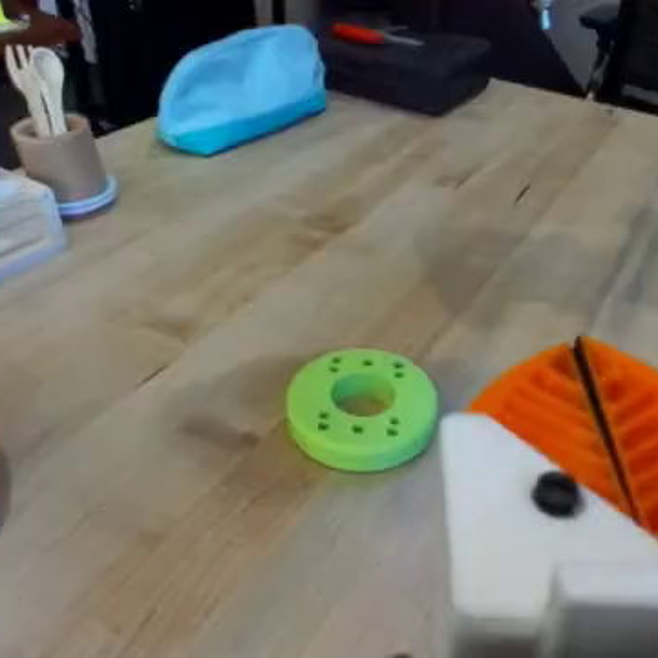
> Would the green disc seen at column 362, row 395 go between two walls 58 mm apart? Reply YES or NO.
NO.
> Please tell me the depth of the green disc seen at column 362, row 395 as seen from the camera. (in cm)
Around 40.8 cm.
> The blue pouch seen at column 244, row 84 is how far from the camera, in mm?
That's 701 mm.
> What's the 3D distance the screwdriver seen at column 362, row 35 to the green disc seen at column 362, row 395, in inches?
I get 23.0 in.
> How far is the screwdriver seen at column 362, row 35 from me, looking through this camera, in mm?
Maybe 824 mm.
